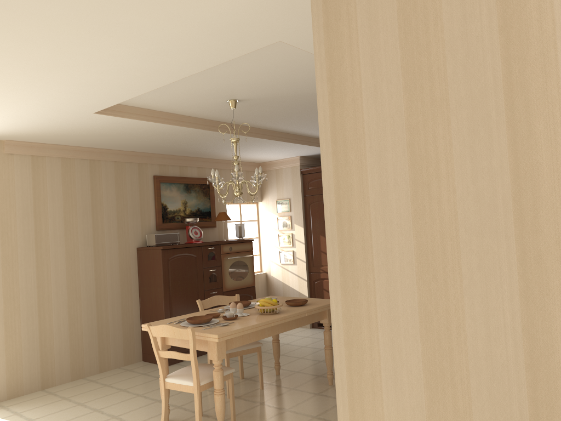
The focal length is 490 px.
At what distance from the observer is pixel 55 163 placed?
5.14 m

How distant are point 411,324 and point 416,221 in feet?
1.16

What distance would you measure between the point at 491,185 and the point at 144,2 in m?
1.63

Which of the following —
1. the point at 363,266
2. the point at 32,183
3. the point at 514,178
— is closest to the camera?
the point at 514,178

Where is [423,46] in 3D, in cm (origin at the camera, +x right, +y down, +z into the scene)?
(47, -54, 161)

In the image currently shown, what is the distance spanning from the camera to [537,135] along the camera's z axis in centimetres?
139

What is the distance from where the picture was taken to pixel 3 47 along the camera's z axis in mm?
2520

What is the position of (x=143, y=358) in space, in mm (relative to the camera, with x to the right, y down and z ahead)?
(-1617, 1746, 5746)

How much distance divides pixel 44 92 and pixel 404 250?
2786 mm

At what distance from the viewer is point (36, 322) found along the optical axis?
4878mm

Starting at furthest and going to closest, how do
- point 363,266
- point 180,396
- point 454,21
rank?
point 180,396
point 363,266
point 454,21

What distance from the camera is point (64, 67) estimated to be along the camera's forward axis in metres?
2.86

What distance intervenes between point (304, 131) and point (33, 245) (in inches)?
125

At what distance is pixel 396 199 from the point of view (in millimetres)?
1680

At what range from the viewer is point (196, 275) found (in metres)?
5.87

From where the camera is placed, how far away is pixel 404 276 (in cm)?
166

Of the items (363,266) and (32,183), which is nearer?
(363,266)

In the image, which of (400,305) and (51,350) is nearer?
(400,305)

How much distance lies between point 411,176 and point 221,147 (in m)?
4.46

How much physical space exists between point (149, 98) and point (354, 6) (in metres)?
2.59

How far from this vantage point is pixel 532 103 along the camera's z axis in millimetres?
1399

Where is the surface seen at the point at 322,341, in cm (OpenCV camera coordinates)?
(54, 167, 621)

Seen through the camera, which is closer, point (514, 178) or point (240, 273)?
point (514, 178)
